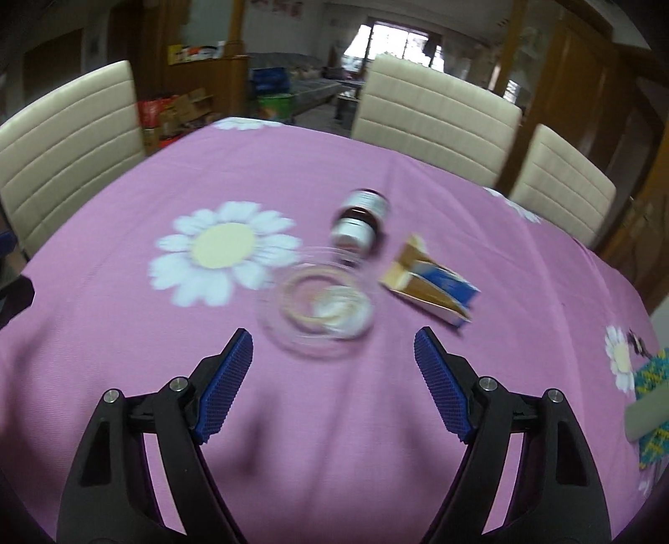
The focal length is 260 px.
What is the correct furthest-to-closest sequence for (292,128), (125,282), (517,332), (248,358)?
(292,128) → (517,332) → (125,282) → (248,358)

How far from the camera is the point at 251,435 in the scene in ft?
0.409

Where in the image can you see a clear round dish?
(320, 308)

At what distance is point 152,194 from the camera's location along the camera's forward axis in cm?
25.9

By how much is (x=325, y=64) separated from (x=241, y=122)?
560.1 cm

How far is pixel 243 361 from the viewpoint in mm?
103

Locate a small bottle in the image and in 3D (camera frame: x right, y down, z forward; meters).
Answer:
(362, 220), at (0.025, -0.042, 0.219)

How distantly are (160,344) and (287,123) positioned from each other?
9.185 ft

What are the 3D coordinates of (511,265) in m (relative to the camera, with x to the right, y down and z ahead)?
(0.232, -0.005, 0.279)

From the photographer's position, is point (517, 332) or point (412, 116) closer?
point (517, 332)

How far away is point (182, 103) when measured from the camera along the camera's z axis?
157.1 cm

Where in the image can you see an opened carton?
(435, 285)

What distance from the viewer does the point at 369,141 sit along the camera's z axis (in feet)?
1.965

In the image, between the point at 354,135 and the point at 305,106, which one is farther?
the point at 305,106

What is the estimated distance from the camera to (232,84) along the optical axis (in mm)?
1602

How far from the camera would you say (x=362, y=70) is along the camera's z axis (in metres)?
4.280

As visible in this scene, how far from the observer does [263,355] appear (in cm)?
16.2

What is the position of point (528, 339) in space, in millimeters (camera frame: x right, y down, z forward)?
(201, 72, 204)

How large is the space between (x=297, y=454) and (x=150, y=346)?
0.124 m

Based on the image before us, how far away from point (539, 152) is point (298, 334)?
734 mm
